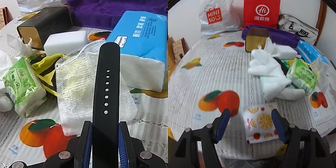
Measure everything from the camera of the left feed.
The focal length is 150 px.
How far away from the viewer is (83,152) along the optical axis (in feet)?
0.258

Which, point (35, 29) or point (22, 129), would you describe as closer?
point (22, 129)

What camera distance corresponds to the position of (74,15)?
1.204ft

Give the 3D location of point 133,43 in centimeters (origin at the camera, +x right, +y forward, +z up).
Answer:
(6.2, 18.6, 5.2)

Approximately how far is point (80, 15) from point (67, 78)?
23.0cm

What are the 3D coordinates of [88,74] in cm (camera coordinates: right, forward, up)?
(0.6, 19.0, 1.2)

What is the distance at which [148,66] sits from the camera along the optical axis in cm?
17.4

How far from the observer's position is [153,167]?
60 mm

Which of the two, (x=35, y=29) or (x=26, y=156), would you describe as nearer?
(x=26, y=156)

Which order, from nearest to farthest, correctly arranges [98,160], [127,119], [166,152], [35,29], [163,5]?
[98,160], [166,152], [127,119], [35,29], [163,5]

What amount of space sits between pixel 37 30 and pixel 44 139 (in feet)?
0.715

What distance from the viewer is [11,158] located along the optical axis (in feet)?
0.550

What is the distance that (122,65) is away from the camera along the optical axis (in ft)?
0.627

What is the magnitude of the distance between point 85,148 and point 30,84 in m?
0.135

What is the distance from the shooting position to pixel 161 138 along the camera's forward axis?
0.149 m

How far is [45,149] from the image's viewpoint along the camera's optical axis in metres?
0.170

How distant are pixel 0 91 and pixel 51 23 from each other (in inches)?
7.23

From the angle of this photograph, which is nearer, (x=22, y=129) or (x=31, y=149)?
(x=31, y=149)

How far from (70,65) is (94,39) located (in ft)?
0.491

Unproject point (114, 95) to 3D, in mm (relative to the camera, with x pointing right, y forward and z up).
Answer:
(23, 117, -9)

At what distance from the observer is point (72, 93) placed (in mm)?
189

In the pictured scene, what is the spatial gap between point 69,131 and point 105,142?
3.08 inches

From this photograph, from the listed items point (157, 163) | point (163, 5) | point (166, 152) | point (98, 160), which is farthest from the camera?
point (163, 5)
